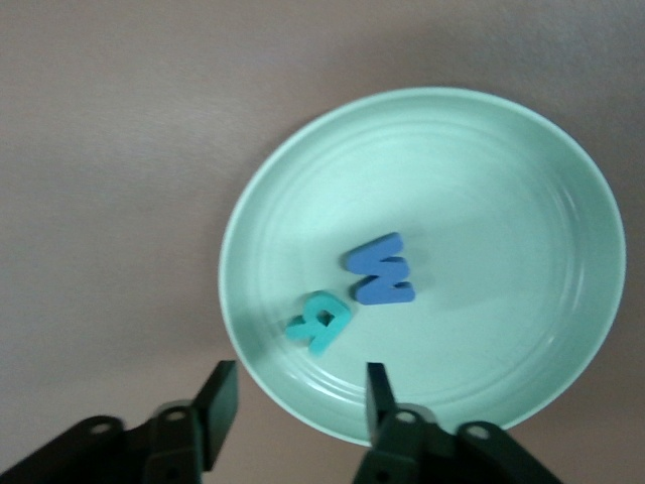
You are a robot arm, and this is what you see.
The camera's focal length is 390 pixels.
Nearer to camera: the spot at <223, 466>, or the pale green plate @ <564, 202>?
The pale green plate @ <564, 202>
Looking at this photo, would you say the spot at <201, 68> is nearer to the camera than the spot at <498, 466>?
No
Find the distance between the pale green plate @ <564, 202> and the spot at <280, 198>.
5.5 inches
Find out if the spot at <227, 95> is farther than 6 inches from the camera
Yes
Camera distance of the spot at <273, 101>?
7.7 inches
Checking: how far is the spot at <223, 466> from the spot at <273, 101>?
9.9 inches
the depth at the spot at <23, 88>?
7.8 inches
